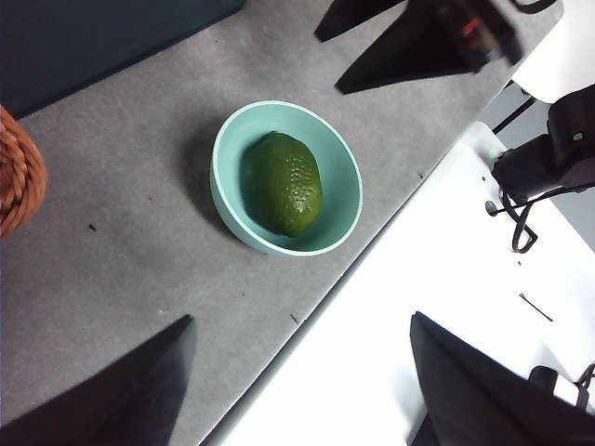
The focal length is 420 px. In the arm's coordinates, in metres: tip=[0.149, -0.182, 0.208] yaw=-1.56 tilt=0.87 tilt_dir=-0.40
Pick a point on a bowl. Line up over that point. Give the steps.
Bowl: pixel (233, 139)
Spot straight below the gripper: (184, 373)
Error right in the image ≈ 0.011 m
Error up in the image ≈ 0.165 m
Image right, in the arm's axes = (cos(yaw), sin(yaw)) = (cos(-1.56), sin(-1.56)) = (0.011, -1.000)
Image up, in the arm's axes = (-sin(yaw), cos(yaw)) = (1.000, 0.011)
Move = error right × image right + error up × image up = 0.011 × (0.011, -1.000) + 0.165 × (1.000, 0.011) = (0.165, -0.009) m
Goal = tip + move = (0.149, -0.182) + (0.165, -0.009) = (0.314, -0.191) m
Distance to move = √(0.165² + (-0.009)²) = 0.165 m
Already lined up (within 0.02 m)? 0.165 ≥ 0.02, so no
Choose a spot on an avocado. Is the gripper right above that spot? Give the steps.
Avocado: pixel (281, 182)
Spot straight below the gripper: (184, 373)
Error right in the image ≈ 0.042 m
Error up in the image ≈ 0.126 m
Image right, in the arm's axes = (cos(yaw), sin(yaw)) = (cos(-1.56), sin(-1.56)) = (0.011, -1.000)
Image up, in the arm's axes = (-sin(yaw), cos(yaw)) = (1.000, 0.011)
Move = error right × image right + error up × image up = 0.042 × (0.011, -1.000) + 0.126 × (1.000, 0.011) = (0.126, -0.041) m
Goal = tip + move = (0.149, -0.182) + (0.126, -0.041) = (0.275, -0.223) m
Distance to move = √(0.126² + (-0.041)²) = 0.133 m
Lined up (within 0.02 m)? 0.133 ≥ 0.02, so no
